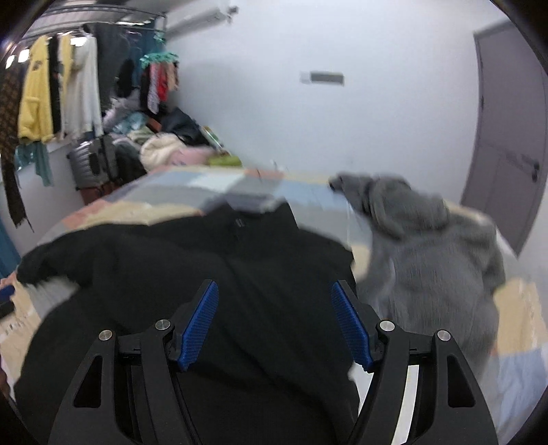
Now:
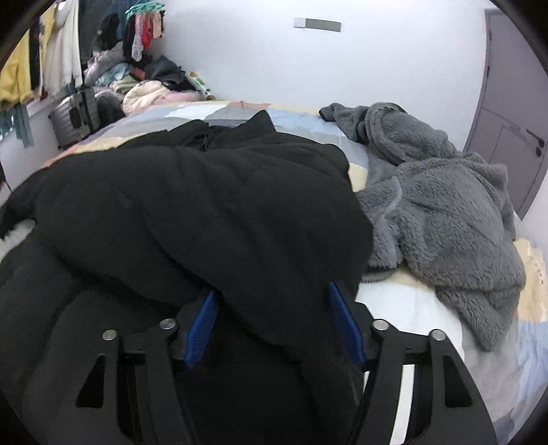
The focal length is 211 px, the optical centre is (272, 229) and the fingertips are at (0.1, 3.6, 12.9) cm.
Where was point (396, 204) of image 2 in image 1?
[389, 288]
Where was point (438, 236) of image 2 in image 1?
[419, 311]
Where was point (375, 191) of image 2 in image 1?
[374, 278]
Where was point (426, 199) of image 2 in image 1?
[413, 282]
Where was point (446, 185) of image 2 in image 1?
[431, 267]
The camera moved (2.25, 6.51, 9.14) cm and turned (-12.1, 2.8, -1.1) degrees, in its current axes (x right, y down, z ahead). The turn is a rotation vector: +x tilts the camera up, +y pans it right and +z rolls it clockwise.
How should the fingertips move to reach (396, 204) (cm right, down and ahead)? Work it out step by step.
In image 1: (389, 288)
Lens distortion: too large to triangulate
Estimated depth ≈ 21.7 cm
Right of the camera ≈ 14.8 cm
Down from the camera ≈ -2.9 cm
Offset = (right, down, depth) - fingertips = (14.8, -2.9, 21.7) - (0.1, 3.6, 12.9) = (14.7, -6.5, 8.8) cm
Between the fingers? no
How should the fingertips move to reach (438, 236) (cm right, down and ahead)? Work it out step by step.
In image 1: (419, 311)
Lens distortion: too large to triangulate
Estimated depth ≈ 17.5 cm
Right of the camera ≈ 17.9 cm
Down from the camera ≈ 0.8 cm
Offset = (right, down, depth) - fingertips = (17.9, 0.8, 17.5) - (0.1, 3.6, 12.9) = (17.8, -2.8, 4.6) cm
Between the fingers? no
